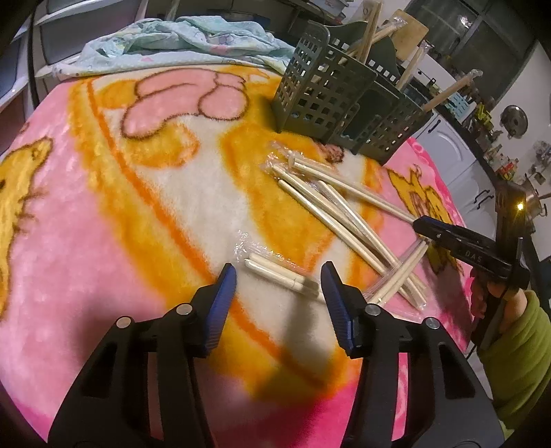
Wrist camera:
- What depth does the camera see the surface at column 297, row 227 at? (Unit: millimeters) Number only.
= 155
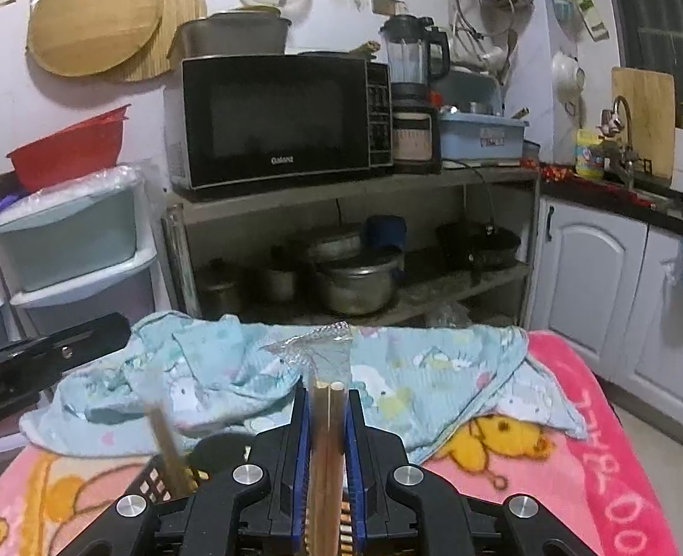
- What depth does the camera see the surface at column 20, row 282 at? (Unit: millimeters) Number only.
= 554
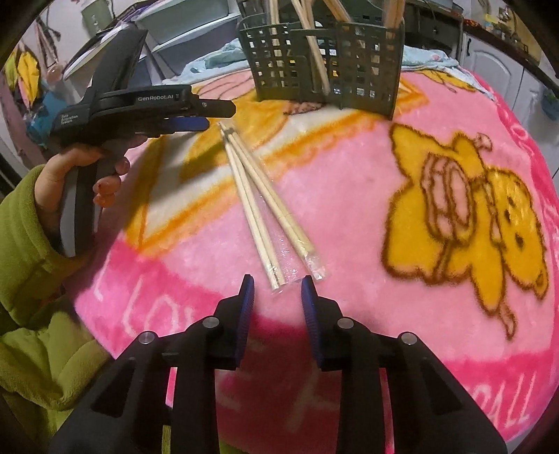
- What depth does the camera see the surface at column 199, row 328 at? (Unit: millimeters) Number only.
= 70
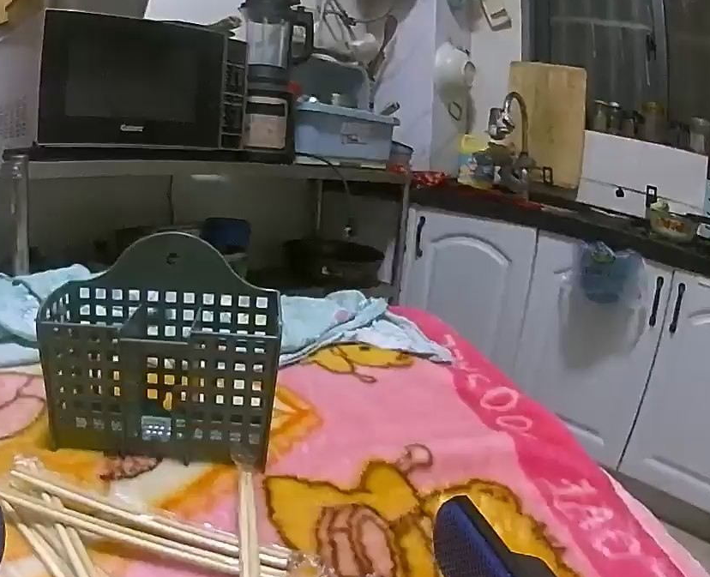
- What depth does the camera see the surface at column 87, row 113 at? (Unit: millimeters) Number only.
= 815
